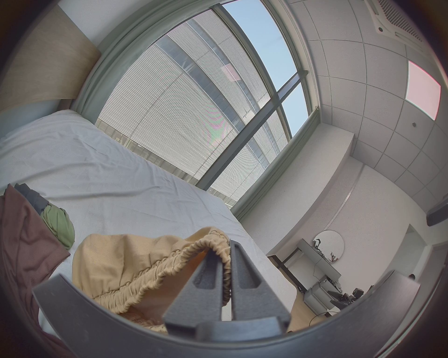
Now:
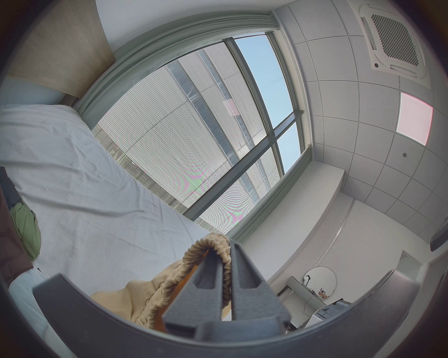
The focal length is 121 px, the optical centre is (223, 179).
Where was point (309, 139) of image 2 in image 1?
[317, 101]
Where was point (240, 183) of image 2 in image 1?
[248, 149]
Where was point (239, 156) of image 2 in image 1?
[245, 122]
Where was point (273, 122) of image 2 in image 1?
[275, 85]
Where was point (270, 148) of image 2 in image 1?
[275, 112]
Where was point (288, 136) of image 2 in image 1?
[294, 98]
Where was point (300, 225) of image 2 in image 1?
[309, 189]
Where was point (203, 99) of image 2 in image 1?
[199, 67]
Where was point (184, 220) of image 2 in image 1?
[197, 191]
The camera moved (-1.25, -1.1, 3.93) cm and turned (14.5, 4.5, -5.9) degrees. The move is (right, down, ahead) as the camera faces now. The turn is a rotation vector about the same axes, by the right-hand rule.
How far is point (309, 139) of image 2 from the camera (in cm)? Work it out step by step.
Match in image 1: (317, 101)
Lens distortion: too large to triangulate
Depth ≈ 212.6 cm
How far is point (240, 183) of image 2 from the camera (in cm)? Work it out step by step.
Match in image 1: (248, 149)
Lens distortion: small
Corrected for the turn = (248, 149) rotated by (-14.5, -4.5, 5.9) degrees = (239, 182)
Disparity in x = 239 - 240 = -1 px, too small to triangulate
Depth ≈ 166.6 cm
